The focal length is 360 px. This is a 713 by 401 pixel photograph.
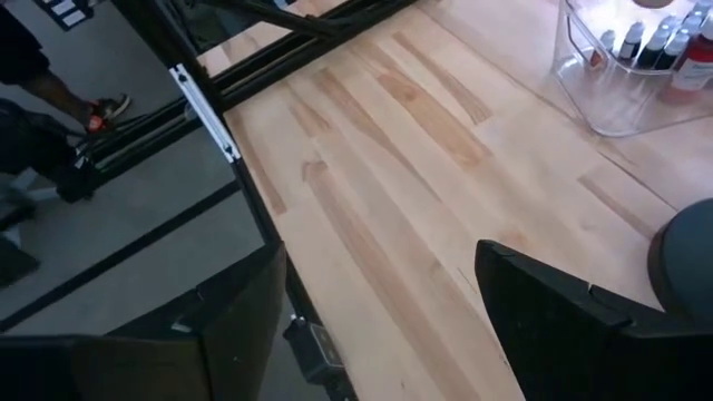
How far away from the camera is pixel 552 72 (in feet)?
1.567

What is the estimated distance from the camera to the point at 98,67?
2.296 metres

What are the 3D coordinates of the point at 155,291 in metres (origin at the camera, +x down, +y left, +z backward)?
(0.385, 0.814, -1.472)

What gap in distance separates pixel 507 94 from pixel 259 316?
48.4cm

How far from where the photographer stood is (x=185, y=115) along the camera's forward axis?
0.578 meters

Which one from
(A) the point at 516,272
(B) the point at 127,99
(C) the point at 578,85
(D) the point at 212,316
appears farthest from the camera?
(B) the point at 127,99

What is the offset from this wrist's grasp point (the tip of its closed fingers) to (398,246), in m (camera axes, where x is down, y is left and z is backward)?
(0.037, -0.038, -0.299)

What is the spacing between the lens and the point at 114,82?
2.175 metres

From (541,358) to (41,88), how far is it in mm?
2416

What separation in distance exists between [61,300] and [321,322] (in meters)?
1.744

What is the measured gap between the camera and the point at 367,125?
1.673 ft

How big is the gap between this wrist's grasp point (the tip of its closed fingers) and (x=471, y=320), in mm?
283

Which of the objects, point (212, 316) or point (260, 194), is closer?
point (212, 316)

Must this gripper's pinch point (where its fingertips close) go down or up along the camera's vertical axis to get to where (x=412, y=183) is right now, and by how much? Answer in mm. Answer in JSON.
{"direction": "up", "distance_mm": 36}

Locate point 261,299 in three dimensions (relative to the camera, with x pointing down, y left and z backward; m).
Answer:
(0.023, 0.021, -0.083)

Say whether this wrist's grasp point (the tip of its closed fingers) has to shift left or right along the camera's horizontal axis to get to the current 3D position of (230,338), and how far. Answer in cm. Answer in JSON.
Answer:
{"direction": "left", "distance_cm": 3.4}

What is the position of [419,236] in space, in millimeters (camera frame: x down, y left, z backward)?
(44, -73, -408)

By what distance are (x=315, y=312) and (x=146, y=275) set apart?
4.657ft

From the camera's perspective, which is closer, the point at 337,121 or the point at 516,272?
the point at 516,272

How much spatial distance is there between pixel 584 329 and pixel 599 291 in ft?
0.038

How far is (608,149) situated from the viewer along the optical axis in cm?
40.5

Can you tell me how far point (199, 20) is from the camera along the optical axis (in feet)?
6.523

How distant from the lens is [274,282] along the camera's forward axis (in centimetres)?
9.1

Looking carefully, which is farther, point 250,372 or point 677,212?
point 677,212

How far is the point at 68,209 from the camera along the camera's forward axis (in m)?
1.841

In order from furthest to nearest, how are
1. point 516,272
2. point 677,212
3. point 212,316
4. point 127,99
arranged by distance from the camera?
point 127,99, point 677,212, point 516,272, point 212,316

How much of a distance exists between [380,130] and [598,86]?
11.00 inches
